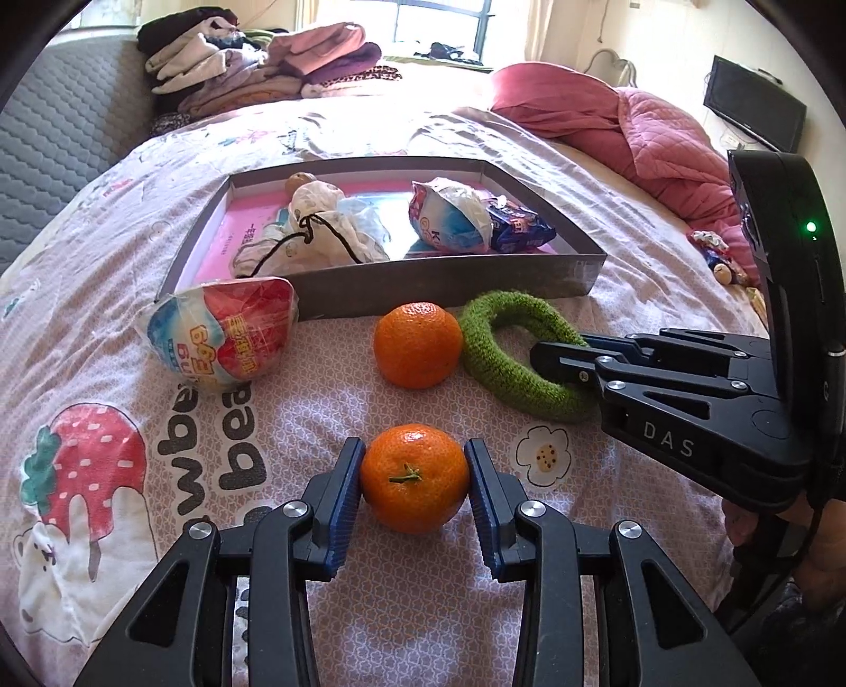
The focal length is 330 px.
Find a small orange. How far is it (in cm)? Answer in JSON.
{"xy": [415, 473], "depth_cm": 9.6}
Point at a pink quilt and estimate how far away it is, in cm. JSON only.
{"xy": [650, 141], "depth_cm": 45.6}
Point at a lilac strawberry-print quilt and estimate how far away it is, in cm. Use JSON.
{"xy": [145, 461], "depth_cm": 10.9}
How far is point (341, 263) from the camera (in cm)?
17.0
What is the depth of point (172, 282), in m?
0.157
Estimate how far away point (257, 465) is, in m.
0.122
